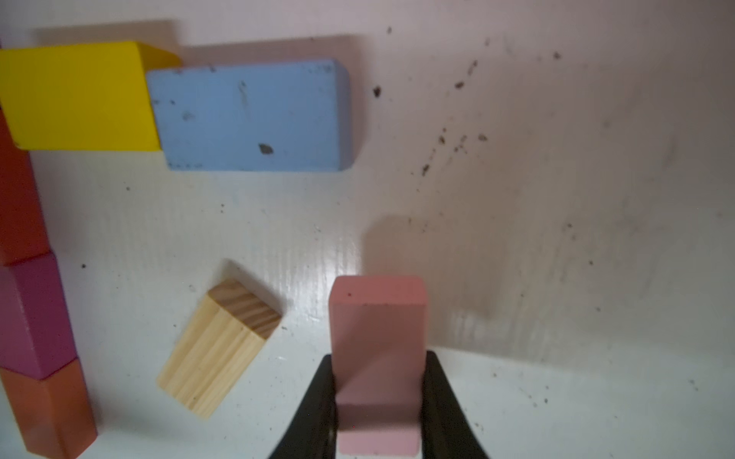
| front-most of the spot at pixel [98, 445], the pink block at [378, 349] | The pink block at [378, 349]. |
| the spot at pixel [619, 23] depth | 2.8 inches. |
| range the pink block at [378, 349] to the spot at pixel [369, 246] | 1.4 inches. |
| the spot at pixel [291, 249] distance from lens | 4.1 inches. |
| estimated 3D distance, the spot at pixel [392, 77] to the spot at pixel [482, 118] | 1.2 inches. |
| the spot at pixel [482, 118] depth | 3.2 inches. |
